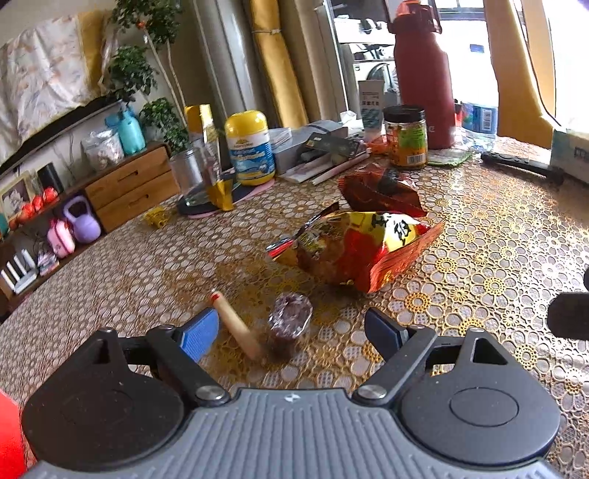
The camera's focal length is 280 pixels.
spatial distance the dark red foil bag at 379,192 to the purple kettlebell at 81,225 - 149.3 centimeters
required jaw opening for the yellow-lidded white jar at 250,147 - 5.9 centimeters
nearer to lens (the yellow-lidded white jar at 250,147 / the purple kettlebell at 81,225) - The yellow-lidded white jar
the tall dark red flask at 423,74 depth - 33.1 centimeters
farther from viewpoint the red-and-yellow snack bag at 361,247 vs the tabletop at 497,236 - The tabletop
